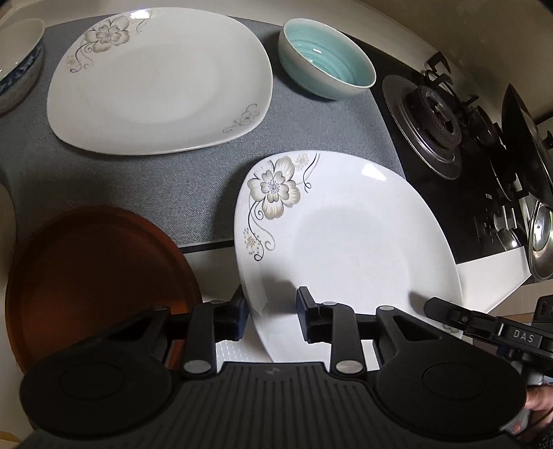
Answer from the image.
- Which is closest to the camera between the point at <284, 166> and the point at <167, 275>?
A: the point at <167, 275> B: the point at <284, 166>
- A
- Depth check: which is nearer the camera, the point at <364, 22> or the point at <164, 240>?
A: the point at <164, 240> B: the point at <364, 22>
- A
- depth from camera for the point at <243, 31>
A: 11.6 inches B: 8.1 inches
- B
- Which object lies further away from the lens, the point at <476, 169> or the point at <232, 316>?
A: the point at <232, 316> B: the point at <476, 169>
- B
